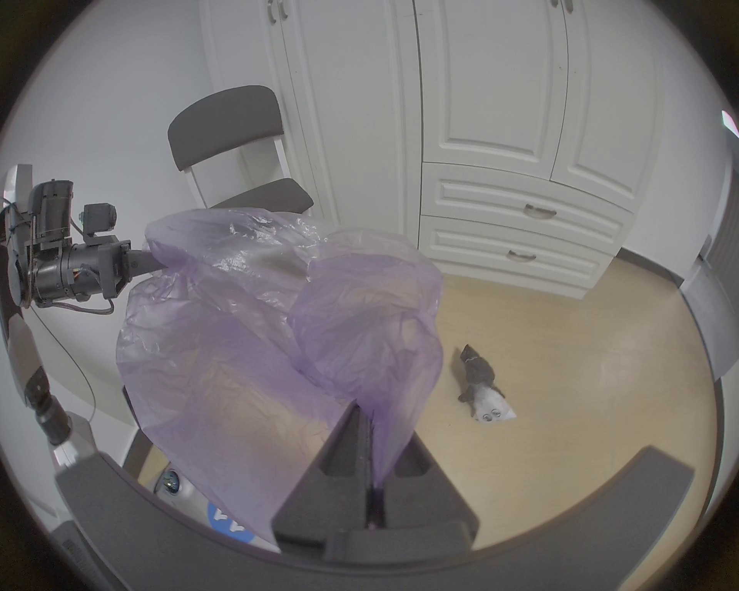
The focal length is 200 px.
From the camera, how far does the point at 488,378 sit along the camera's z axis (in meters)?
0.43

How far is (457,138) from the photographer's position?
0.45 meters

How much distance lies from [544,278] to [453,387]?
594 millimetres

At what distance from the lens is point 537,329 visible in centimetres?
59.0

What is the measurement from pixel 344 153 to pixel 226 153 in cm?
59.7

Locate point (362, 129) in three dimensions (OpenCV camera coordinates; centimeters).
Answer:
(-2.2, -51.0, 50.6)

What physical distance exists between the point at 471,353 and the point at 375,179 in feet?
2.03

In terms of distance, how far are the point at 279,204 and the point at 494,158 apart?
59.4cm

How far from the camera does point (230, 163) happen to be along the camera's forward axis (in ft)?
2.30

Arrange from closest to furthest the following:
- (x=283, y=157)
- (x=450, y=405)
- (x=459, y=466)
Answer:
(x=459, y=466) < (x=450, y=405) < (x=283, y=157)

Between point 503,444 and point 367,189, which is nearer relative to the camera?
point 503,444

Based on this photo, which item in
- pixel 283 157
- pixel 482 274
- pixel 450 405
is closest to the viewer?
pixel 450 405

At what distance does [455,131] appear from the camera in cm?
43.3

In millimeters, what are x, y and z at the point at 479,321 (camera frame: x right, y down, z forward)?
(388, 93, 650)

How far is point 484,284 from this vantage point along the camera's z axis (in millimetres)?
765

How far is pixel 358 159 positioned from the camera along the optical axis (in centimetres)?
58.2

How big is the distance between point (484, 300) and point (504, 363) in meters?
0.26

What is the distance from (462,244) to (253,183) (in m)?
0.94

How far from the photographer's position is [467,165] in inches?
19.26

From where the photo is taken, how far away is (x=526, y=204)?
49.3 centimetres

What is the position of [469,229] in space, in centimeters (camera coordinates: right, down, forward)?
(34.9, -23.1, 63.6)

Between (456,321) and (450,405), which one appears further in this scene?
(456,321)

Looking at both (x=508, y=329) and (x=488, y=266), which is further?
(x=488, y=266)
